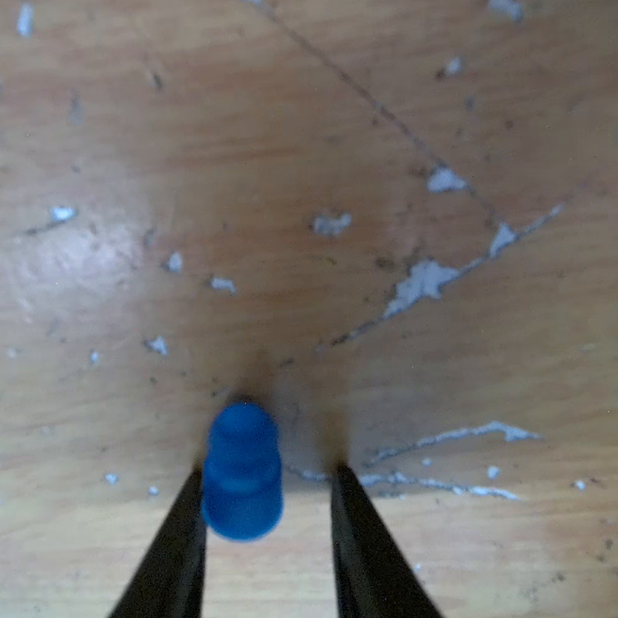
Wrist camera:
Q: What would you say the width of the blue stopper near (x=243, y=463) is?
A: In reality, the blue stopper near (x=243, y=463) is 1.4 cm wide.
